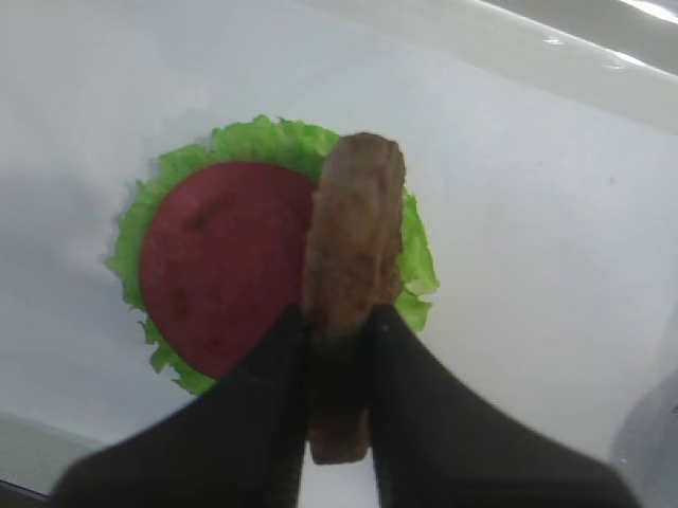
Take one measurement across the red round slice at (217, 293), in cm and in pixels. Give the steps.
True size ≈ 7.9 cm
Opposite edges: (206, 374), (236, 162)
Size in the image = √((236 - 206)² + (374 - 162)²) = 214 px
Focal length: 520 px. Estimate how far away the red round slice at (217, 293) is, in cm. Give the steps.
Distance = focal length × true size / size in the image = 520 × 7.9 / 214 = 19.2 cm
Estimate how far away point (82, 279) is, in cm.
21.8
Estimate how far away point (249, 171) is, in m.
0.181
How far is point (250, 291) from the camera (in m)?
0.185
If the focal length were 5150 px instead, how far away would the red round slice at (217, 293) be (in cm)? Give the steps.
Distance = focal length × true size / size in the image = 5150 × 7.9 / 214 = 190.1 cm
